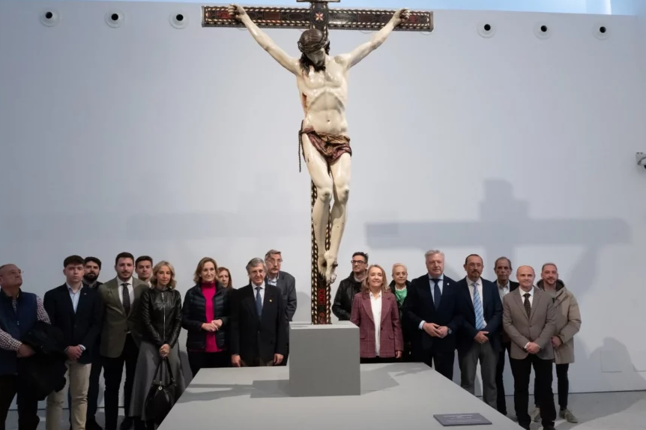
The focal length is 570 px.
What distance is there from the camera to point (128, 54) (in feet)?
19.6

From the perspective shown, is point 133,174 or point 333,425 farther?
point 133,174

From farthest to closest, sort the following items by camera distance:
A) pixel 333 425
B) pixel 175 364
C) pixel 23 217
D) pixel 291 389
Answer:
pixel 23 217
pixel 175 364
pixel 291 389
pixel 333 425

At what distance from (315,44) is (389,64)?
2.96m

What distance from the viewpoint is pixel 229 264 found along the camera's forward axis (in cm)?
578

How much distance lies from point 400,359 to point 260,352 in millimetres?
1154

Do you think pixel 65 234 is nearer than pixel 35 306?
No

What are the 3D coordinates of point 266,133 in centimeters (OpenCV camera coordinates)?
(-59, -85, 600)

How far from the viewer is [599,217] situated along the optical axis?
6.22 meters

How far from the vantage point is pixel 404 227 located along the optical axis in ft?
19.6

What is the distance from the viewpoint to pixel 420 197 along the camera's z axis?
606 centimetres

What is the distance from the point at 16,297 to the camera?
374cm

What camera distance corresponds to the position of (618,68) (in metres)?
6.46

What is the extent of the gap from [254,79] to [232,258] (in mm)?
1908

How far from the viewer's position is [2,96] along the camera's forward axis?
5.77 meters

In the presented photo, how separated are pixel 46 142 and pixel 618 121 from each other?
6.09 metres

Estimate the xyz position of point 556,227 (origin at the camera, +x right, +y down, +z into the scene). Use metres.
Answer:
(2.49, 0.13, 6.17)

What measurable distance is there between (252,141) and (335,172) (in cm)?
269

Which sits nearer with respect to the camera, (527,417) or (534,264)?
(527,417)

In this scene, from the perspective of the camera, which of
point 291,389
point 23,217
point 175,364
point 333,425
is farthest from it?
point 23,217

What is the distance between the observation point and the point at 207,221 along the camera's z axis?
581 centimetres

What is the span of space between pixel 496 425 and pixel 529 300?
211 cm

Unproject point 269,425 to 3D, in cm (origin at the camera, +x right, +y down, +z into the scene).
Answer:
(-26, 100, 271)
